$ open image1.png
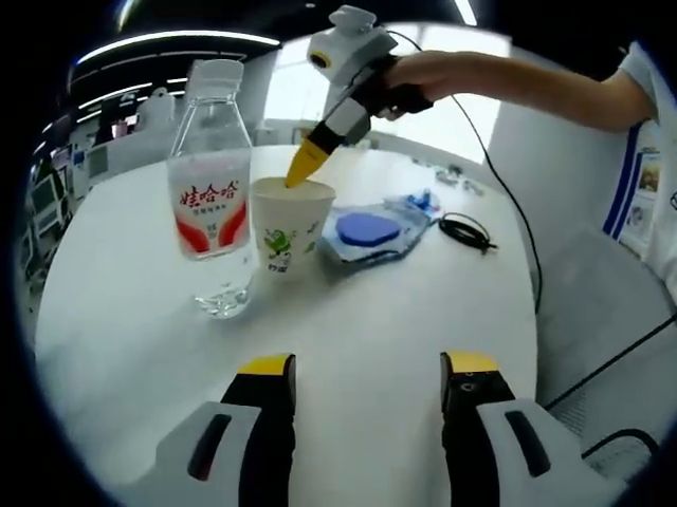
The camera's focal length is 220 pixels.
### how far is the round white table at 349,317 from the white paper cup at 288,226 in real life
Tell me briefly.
3.5 inches

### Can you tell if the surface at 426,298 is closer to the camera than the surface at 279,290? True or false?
false

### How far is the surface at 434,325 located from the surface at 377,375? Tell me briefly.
About 3.1 inches.

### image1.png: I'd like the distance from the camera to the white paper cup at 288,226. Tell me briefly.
Close to 6.3 inches.

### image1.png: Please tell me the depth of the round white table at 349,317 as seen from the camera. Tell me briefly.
Maybe 7.1 inches.

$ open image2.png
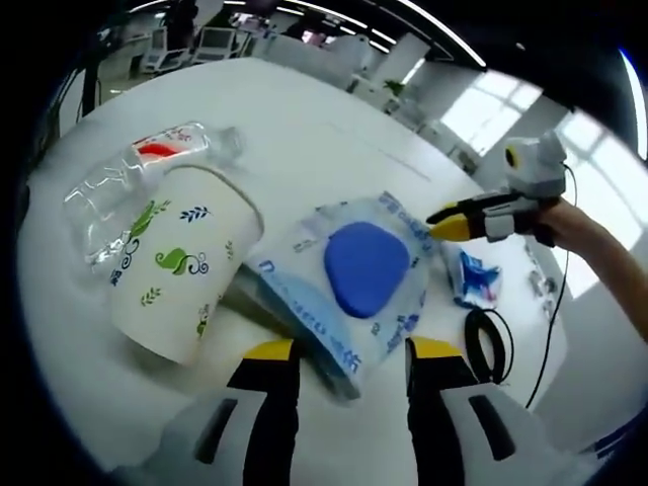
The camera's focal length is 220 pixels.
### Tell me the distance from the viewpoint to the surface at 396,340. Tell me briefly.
6.1 inches.

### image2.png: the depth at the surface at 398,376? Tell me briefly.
Roughly 5.6 inches from the viewpoint.

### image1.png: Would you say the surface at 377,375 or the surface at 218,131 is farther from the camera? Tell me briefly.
I'd go with the surface at 377,375.

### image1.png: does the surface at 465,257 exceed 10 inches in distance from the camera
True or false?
true

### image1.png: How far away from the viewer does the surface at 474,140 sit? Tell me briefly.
75.6 inches, roughly.

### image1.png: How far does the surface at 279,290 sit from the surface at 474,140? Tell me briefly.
Just about 99.0 inches.

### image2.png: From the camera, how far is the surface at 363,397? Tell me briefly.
Looks like 4.8 inches.

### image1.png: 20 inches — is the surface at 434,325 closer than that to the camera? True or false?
true

